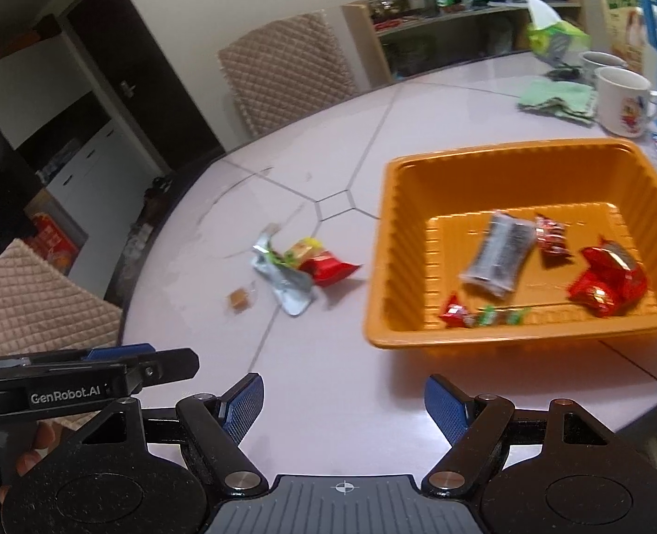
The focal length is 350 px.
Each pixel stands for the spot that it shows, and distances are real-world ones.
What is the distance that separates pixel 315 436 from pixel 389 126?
48.6 cm

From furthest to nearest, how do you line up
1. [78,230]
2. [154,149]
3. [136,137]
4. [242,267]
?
[154,149]
[136,137]
[78,230]
[242,267]

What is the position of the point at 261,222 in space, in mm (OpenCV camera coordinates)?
(-95, -65, 492)

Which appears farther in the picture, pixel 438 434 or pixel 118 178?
pixel 118 178

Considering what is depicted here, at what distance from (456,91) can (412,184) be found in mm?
364

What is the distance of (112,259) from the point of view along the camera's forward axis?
2179 mm

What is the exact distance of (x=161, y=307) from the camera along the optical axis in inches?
18.20

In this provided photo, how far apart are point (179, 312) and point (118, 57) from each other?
3.145m

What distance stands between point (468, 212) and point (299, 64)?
1.075m

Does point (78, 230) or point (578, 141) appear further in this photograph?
point (78, 230)

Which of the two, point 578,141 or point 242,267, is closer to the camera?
point 578,141

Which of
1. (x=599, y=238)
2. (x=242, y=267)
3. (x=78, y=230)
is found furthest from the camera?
(x=78, y=230)

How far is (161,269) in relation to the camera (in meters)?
0.533

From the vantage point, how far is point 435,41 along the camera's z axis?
1.265 metres

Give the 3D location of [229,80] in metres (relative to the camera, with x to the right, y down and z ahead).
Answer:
(-0.373, -0.701, 1.133)

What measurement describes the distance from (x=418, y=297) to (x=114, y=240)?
8.525 ft

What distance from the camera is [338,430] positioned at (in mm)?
255

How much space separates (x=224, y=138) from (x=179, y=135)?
5.684 feet

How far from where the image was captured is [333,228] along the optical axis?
41.9cm

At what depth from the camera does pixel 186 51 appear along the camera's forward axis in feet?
3.940

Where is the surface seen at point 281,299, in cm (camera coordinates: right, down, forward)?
(-5.0, 3.4, 36.4)

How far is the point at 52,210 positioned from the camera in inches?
69.38

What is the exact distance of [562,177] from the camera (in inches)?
11.33
